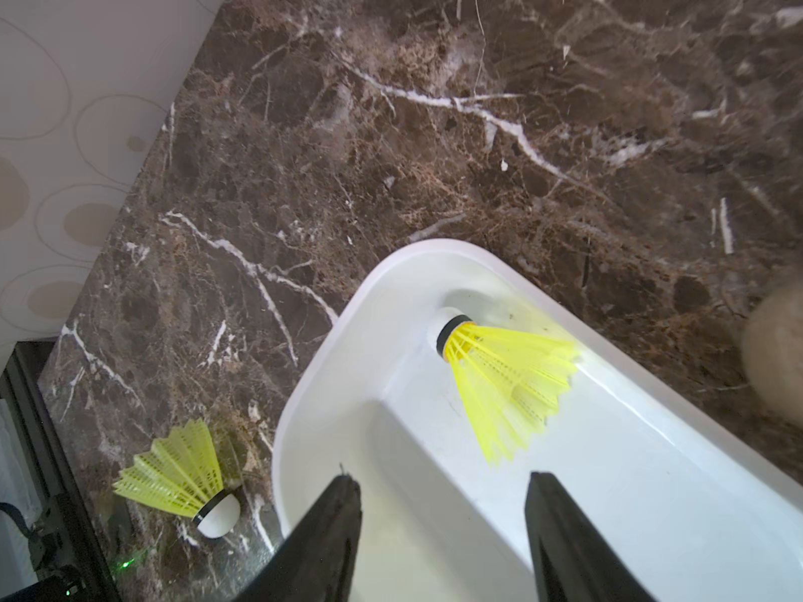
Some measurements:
Q: Would the jaws have to travel up or down in the wrist-cam image to be aimed directly at the shallow white plastic storage box at (694, 495)? Tell me briefly.
A: Go down to aim at the shallow white plastic storage box at (694, 495).
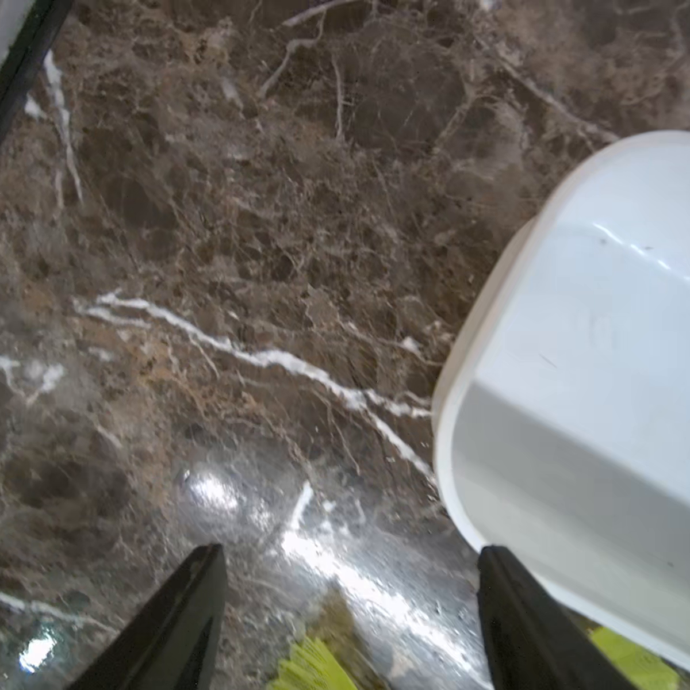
Q: Would the jaws have to travel up or down in the wrist-cam image to be aimed directly at the shuttlecock skirt at (310, 663)? Tell me briefly.
A: Go down to aim at the shuttlecock skirt at (310, 663).
